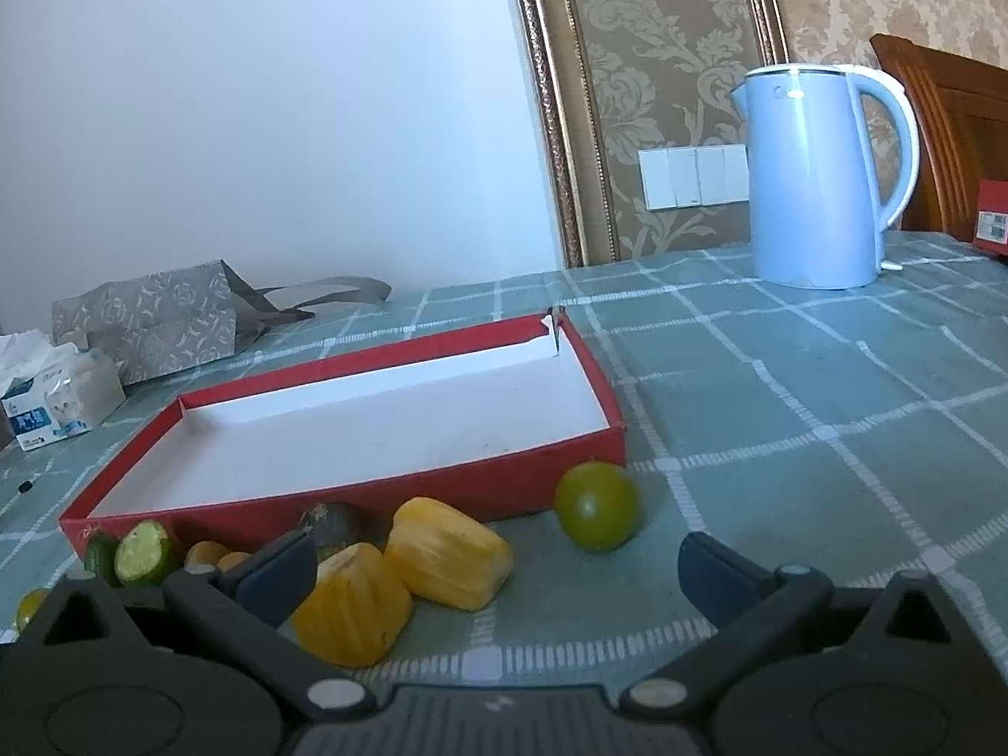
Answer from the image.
Using a camera frame where z increases straight out from the lens, is the z value of the blue kettle smaller than that of the green lime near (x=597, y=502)?
No
Copying the photo's arrangement of the green lime and the blue kettle onto a shelf, which side would the blue kettle occupy, right or left?
Right
If a spotlight sweeping sideways lit the blue kettle first and then the green lime, which way was it moving, right or left?
Left
To make the blue kettle as far from the camera as the green lime, which way would the blue kettle need to move, away from the camera or toward the camera?
Toward the camera
If a level laser beam moves downward across the image from its top, which of the blue kettle or the green lime does it cross first?
The blue kettle
Which of the green lime or the blue kettle would a wiper moving upward from the image's bottom border reach sooner?
The green lime
